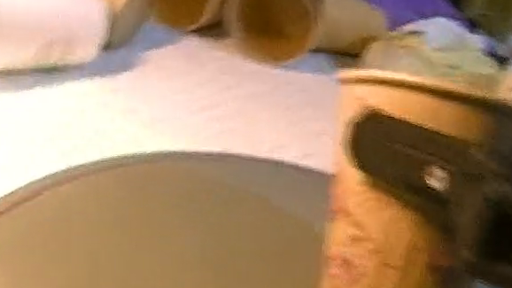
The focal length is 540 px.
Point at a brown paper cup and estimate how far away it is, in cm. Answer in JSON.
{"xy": [269, 18], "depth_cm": 44.1}
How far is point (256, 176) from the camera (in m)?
0.297
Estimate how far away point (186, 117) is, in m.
0.334
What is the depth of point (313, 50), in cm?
48.7
